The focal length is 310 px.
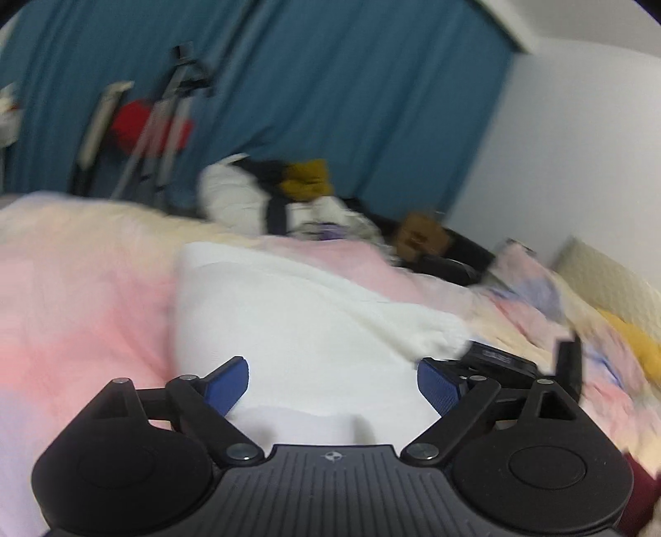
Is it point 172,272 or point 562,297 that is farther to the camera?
point 562,297

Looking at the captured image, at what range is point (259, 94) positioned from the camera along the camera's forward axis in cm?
136.1

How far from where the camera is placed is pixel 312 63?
4.479 feet

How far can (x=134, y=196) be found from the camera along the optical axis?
4.303 ft

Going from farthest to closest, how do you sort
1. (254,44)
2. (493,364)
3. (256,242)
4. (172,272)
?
1. (254,44)
2. (256,242)
3. (172,272)
4. (493,364)

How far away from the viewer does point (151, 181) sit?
129.7cm

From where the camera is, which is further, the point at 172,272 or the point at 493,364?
the point at 172,272

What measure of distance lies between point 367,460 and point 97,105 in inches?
71.59

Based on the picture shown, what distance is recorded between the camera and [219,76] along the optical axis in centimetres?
123.8

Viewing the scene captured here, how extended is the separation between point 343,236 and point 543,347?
91.0 centimetres

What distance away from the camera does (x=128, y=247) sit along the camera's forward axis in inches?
16.15

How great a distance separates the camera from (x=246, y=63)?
125.1 centimetres

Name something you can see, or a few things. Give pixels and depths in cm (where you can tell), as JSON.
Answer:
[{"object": "tripod", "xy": [165, 136], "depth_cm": 121.7}, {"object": "red cloth", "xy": [136, 124], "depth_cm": 107.8}, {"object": "bed", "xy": [74, 281], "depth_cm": 29.7}, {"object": "white garment", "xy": [298, 322]}, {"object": "teal curtain", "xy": [331, 83], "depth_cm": 146.3}]

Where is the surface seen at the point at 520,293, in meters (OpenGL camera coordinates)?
(0.810, -0.017, -1.178)

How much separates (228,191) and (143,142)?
0.48 metres

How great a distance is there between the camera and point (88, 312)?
284 mm

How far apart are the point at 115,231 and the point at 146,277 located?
0.12m

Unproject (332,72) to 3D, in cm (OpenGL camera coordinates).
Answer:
(-0.6, 120.9, -143.0)
